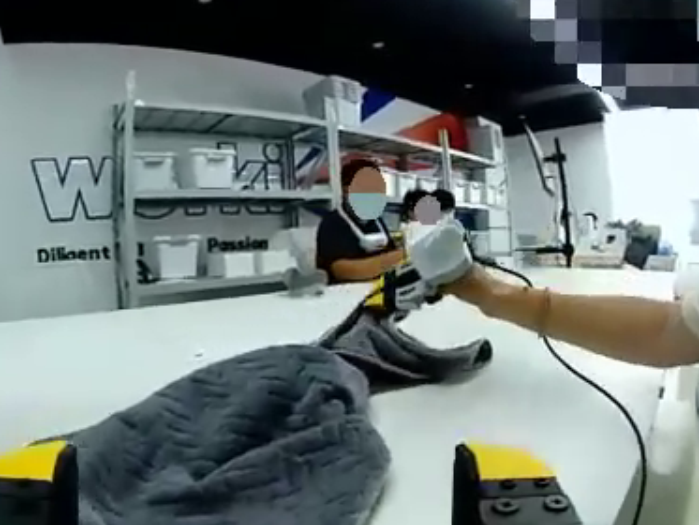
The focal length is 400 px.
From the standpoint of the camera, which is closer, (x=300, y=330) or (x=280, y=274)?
(x=300, y=330)

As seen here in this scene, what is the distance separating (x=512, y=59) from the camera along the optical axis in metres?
3.786

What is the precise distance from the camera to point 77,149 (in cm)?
219.0

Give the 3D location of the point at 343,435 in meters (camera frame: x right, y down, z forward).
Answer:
(-0.001, 0.129, 0.277)

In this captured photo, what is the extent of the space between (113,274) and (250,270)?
3.147 ft

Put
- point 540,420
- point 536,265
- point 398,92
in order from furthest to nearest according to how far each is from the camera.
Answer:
point 398,92 > point 536,265 > point 540,420

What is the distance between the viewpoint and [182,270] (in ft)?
7.612

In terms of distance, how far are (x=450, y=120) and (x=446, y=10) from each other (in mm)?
2162

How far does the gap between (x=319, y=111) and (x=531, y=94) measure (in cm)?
335.8

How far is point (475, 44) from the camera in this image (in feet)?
11.336

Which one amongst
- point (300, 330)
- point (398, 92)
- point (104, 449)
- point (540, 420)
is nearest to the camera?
point (104, 449)

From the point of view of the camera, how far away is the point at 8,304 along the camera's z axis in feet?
5.825

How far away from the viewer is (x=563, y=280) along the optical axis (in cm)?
138.9

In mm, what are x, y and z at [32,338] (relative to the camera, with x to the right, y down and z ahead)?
(-676, 167, 643)

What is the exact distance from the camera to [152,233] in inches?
101.20

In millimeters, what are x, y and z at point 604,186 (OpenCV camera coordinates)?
(3796, -1088, 4858)

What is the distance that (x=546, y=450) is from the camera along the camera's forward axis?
11.79 inches

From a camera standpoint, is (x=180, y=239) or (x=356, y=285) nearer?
(x=356, y=285)

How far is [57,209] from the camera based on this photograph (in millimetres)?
2091

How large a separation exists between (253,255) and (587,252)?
9.136ft

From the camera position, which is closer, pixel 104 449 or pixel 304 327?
pixel 104 449

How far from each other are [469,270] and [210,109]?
2.296m

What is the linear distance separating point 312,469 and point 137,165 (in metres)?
2.273
